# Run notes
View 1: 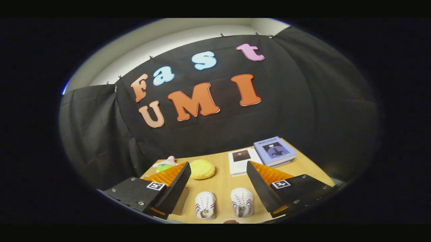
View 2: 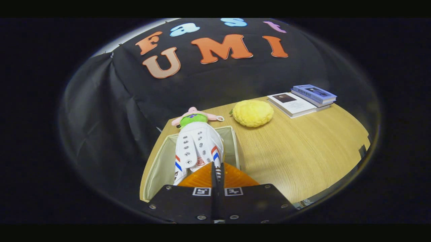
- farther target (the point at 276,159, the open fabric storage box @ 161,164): the point at 276,159
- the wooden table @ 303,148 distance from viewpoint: 28 centimeters
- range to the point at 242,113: 43 centimeters
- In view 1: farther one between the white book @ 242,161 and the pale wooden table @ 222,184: the white book
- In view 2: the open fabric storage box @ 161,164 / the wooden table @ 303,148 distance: 43 centimeters
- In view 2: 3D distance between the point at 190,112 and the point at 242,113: 27 centimeters
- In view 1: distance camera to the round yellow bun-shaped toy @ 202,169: 51 centimeters
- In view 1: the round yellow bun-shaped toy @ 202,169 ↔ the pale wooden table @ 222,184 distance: 14 centimeters
